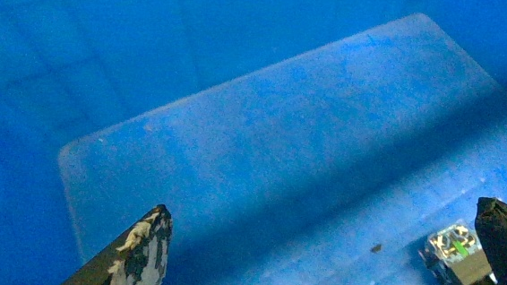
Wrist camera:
What direction, left or right, puts the gripper in line with the yellow button at [461, 255]? Answer in a sentence. Relative to my fingers, the yellow button at [461, 255] is on my right.
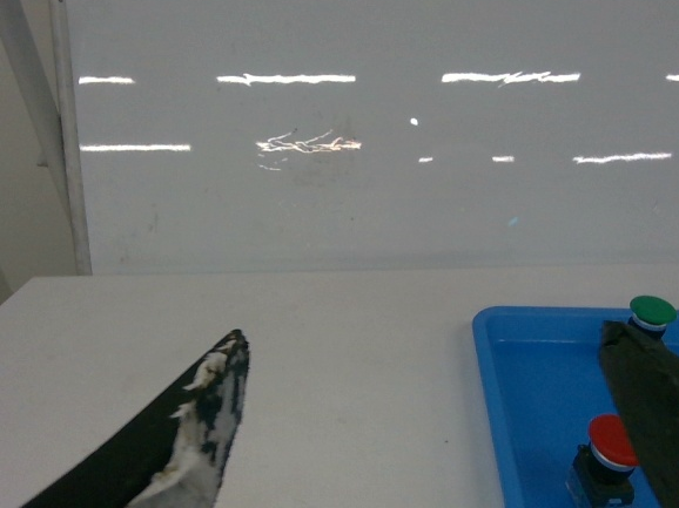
What direction, left or right, puts the gripper in line with the shallow blue tray at [517, 390]? Answer in a sentence. Relative to my fingers, the shallow blue tray at [517, 390] is on my right.
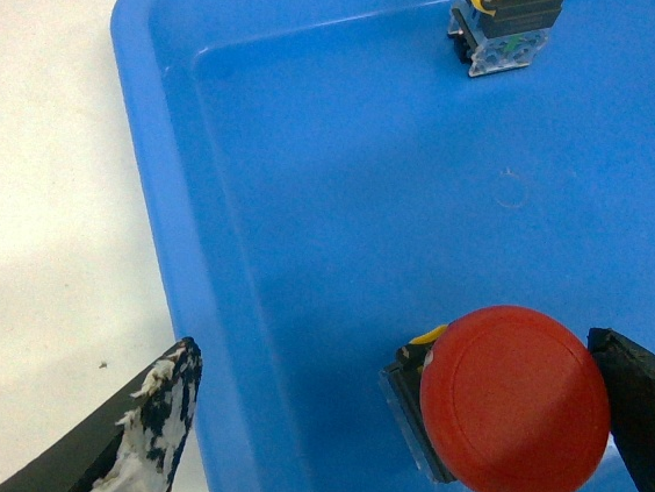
What direction, left or right, puts the gripper in line with the shallow blue tray at [324, 189]? Answer in a sentence. Relative to my fingers, the shallow blue tray at [324, 189] is on my left.
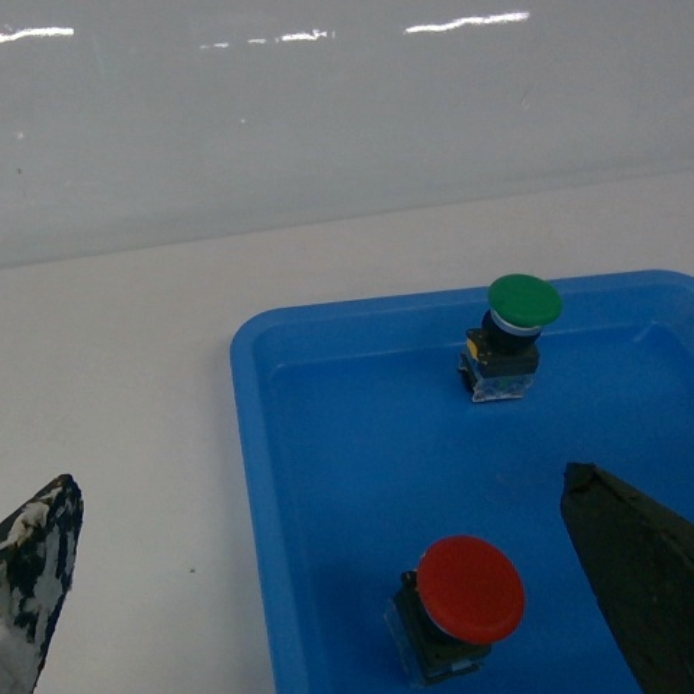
What direction, left or right, puts the gripper in line with the red button at [469, 587]? Answer in a sentence. Relative to my fingers, the red button at [469, 587] is on my right.
